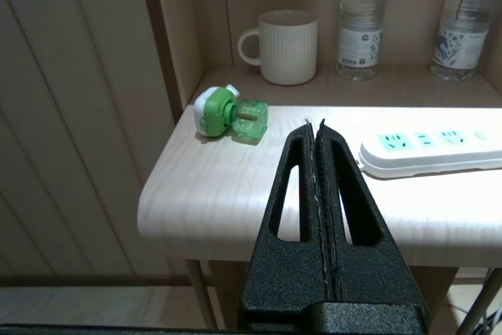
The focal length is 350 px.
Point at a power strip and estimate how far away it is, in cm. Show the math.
Location: (399, 154)
Edge pixels: (438, 129), (441, 172)
Apparent size = sqrt((441 - 438)^2 + (172 - 129)^2) = 43 px
Real size: about 4.8 cm
Distance = focal length * real size / apparent size = 350 * 4.8 / 43 = 39.1 cm
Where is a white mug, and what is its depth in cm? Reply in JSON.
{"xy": [286, 28], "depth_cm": 48.9}
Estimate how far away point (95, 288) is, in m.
1.136
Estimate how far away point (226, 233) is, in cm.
34.7
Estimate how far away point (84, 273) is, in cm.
112.3
